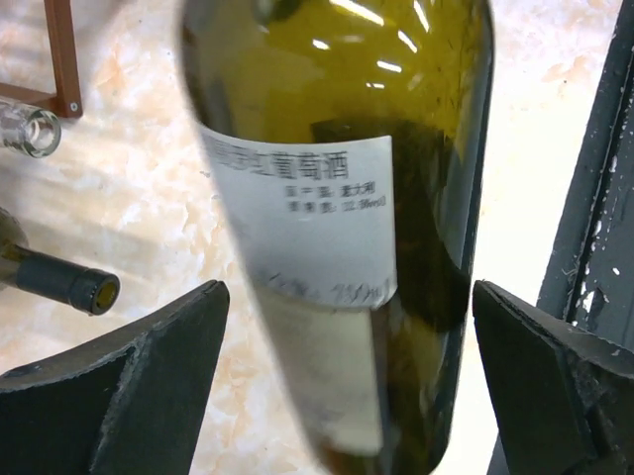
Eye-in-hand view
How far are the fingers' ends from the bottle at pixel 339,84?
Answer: 8.5 centimetres.
